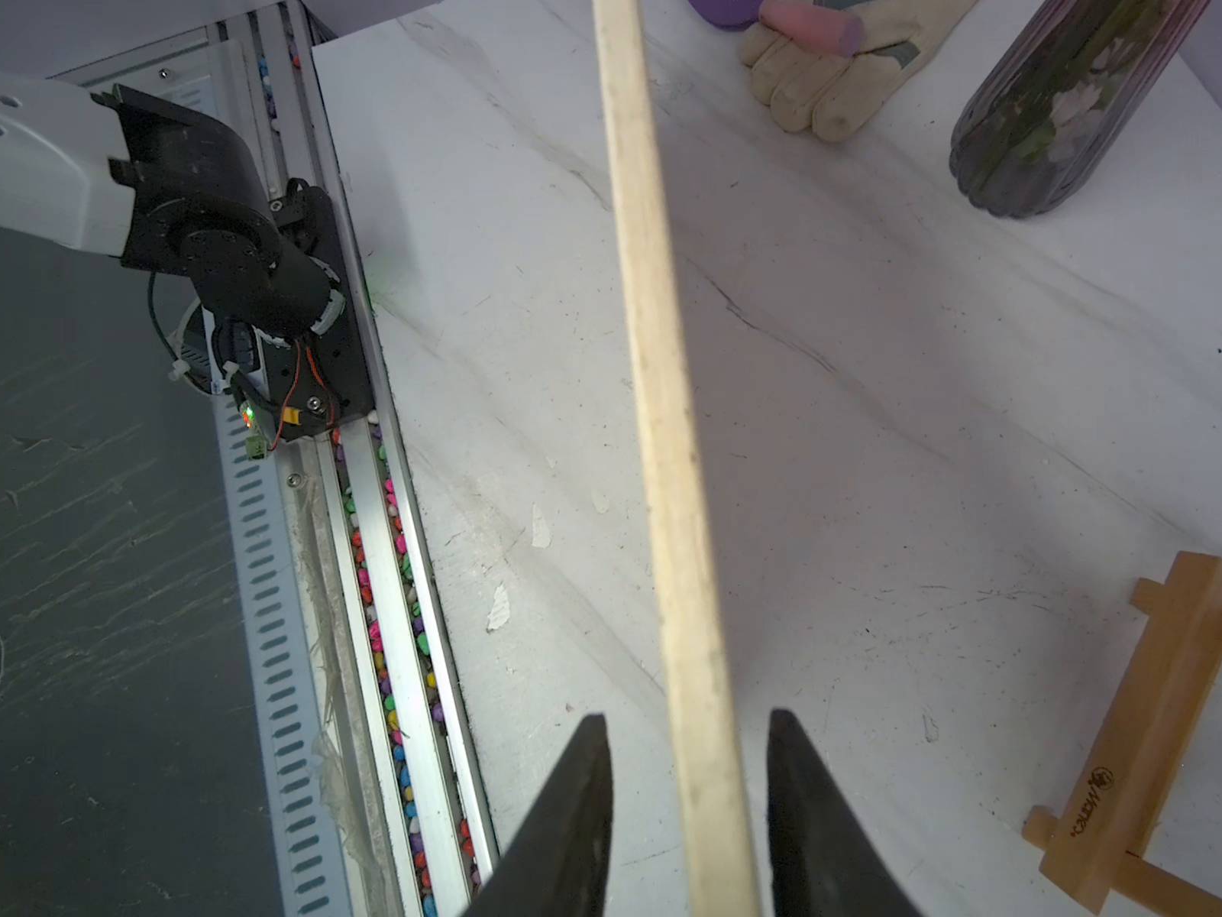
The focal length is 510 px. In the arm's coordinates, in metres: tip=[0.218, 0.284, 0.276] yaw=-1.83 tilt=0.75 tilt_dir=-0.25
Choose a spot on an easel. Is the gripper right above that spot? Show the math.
Easel: pixel (1094, 842)
Spot straight below the gripper: (682, 741)
Gap right in the picture ~ 0.210 m
Gap up in the picture ~ -0.083 m
Picture right, in the arm's axes = (cos(yaw), sin(yaw)) = (cos(-1.83), sin(-1.83)) = (-0.256, -0.967)
Picture up, in the arm's axes = (-sin(yaw), cos(yaw)) = (0.967, -0.256)
Move = gap right * picture right + gap up * picture up = 0.210 * (-0.256, -0.967) + (-0.083) * (0.967, -0.256) = (-0.134, -0.182) m
Target = tip + move = (0.218, 0.284) + (-0.134, -0.182) = (0.084, 0.102) m
Length of the move = sqrt((-0.134)**2 + (-0.182)**2) = 0.226 m
Lined up (within 0.02 m)? 0.226 >= 0.02, so no
